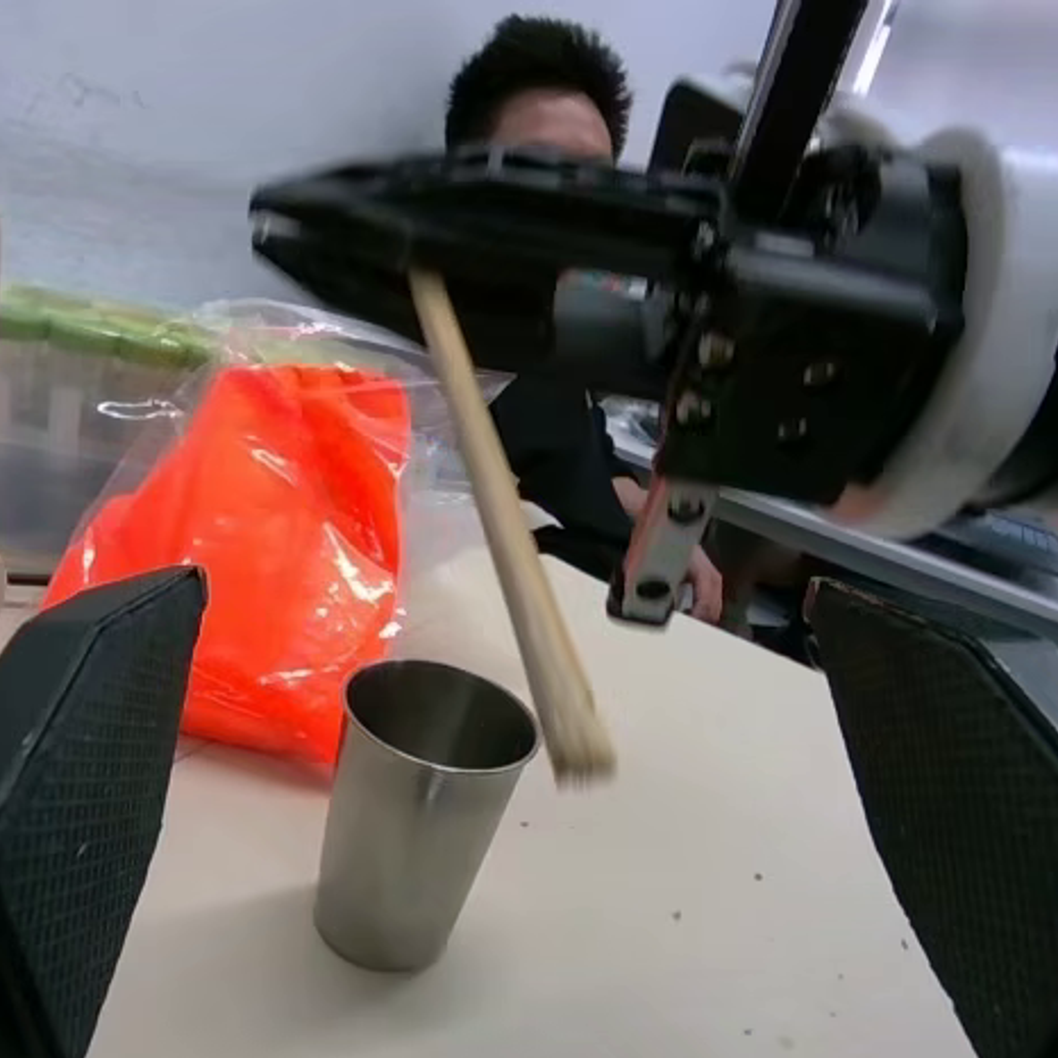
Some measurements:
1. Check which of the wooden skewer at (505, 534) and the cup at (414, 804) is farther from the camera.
I think the cup.
